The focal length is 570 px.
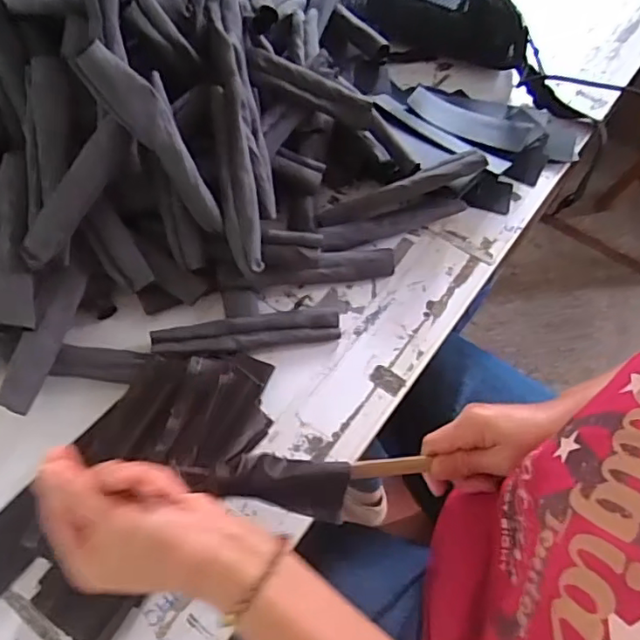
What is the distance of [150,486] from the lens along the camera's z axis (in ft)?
1.16

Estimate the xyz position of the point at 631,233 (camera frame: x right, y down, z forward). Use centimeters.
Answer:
(85.2, -23.7, 157.4)

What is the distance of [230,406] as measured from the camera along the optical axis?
52.1 centimetres

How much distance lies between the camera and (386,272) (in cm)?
61.7

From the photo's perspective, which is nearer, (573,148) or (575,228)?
(573,148)

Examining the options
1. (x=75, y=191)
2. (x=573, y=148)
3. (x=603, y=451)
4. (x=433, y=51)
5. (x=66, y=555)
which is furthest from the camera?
(x=433, y=51)

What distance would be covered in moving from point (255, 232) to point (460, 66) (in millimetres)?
437

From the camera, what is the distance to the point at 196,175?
51.6cm

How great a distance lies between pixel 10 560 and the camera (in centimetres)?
45.7

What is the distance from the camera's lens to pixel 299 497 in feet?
1.38

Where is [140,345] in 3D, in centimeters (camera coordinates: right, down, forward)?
(-18.0, 2.5, 55.9)

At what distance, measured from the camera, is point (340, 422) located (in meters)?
0.54

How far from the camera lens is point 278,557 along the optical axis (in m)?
0.37

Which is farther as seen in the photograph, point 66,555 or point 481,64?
point 481,64

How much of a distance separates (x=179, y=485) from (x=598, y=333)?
138.9 centimetres

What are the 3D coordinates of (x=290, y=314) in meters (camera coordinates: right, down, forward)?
(-0.030, -0.005, 0.565)

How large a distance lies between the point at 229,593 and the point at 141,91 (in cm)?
39.6

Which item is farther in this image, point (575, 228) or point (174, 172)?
point (575, 228)

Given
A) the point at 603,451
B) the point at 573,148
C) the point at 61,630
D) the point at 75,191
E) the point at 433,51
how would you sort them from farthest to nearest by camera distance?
the point at 433,51 → the point at 573,148 → the point at 75,191 → the point at 61,630 → the point at 603,451

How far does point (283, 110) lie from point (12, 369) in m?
0.37

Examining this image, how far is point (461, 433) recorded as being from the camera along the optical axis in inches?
17.99

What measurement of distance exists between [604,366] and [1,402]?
1.41 meters

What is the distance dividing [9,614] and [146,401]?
0.20 metres
